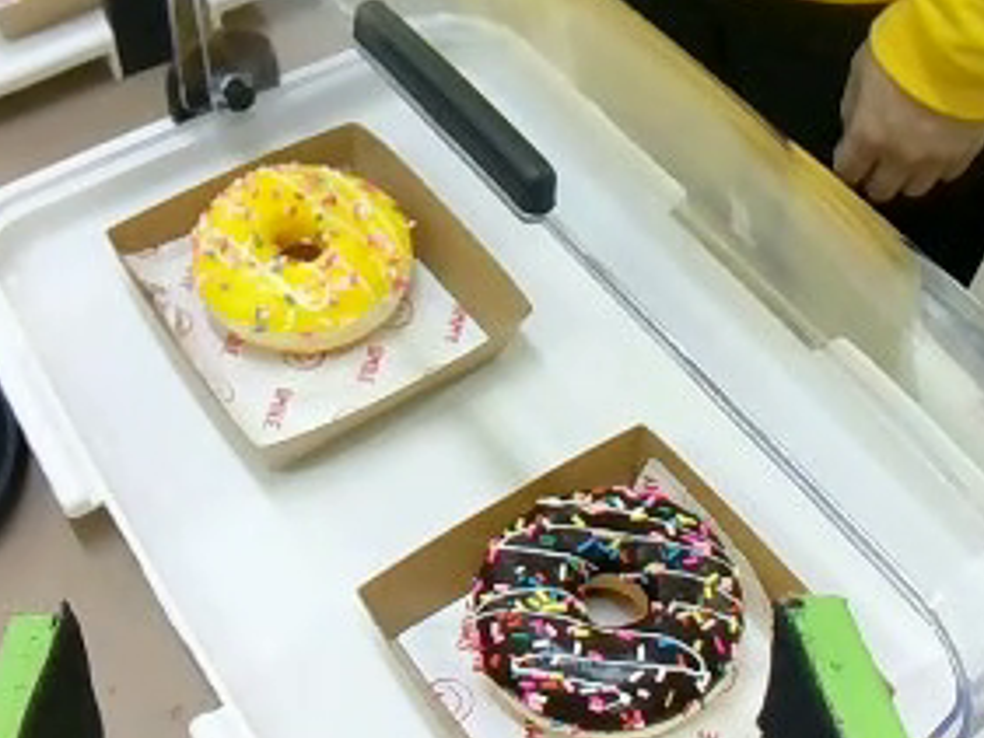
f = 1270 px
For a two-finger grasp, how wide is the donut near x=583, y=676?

About 9.2 cm, judging by the image.

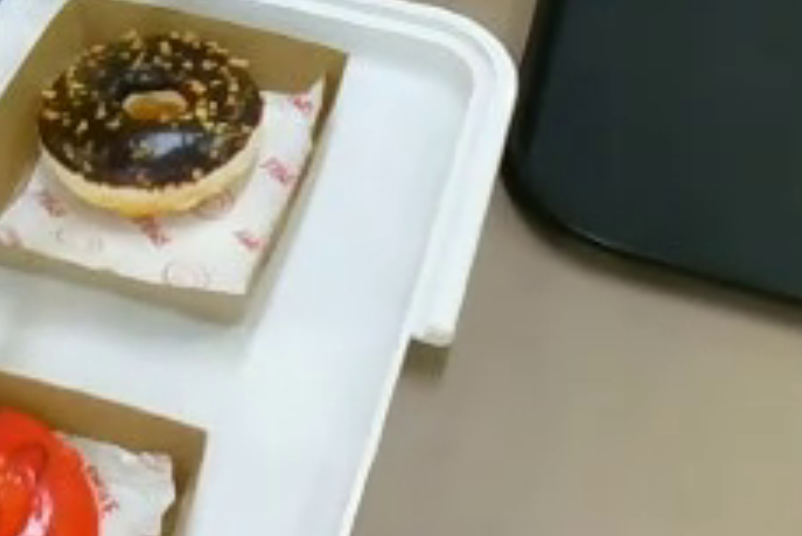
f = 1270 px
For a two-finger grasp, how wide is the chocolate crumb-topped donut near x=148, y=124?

About 8.9 cm, judging by the image.

